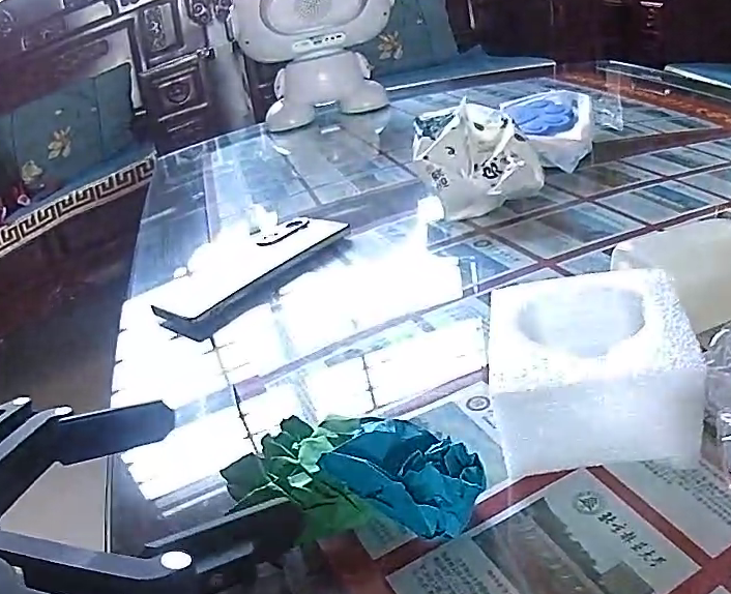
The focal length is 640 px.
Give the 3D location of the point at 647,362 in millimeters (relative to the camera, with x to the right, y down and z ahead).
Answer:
(106, 23, 222)

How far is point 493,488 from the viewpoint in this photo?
255 mm

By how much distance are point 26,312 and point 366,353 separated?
5.072 ft

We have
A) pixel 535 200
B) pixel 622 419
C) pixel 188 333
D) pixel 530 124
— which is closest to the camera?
pixel 622 419

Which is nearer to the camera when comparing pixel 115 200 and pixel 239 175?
pixel 239 175

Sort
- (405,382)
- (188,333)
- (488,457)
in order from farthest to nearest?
(188,333)
(405,382)
(488,457)

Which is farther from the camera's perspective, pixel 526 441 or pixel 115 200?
pixel 115 200

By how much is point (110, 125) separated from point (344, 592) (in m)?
1.979

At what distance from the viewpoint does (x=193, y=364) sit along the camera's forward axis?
416mm

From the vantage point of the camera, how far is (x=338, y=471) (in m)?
0.218

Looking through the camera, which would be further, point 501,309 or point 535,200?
point 535,200

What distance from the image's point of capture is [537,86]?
1.063 m

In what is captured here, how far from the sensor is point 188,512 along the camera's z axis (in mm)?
289

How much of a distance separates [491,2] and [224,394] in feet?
6.983

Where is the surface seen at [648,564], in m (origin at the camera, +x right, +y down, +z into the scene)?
(0.102, 0.097, 0.201)

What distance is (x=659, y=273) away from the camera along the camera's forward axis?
27.1 cm

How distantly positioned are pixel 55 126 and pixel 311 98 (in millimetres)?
1226

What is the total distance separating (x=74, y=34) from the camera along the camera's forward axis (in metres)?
1.903

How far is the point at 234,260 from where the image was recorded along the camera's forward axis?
52.5cm

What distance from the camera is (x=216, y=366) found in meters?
0.403

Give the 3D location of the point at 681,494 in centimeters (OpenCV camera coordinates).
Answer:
(12.7, 7.8, 22.5)

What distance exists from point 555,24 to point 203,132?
3.309 ft

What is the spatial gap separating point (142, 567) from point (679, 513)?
0.198 metres
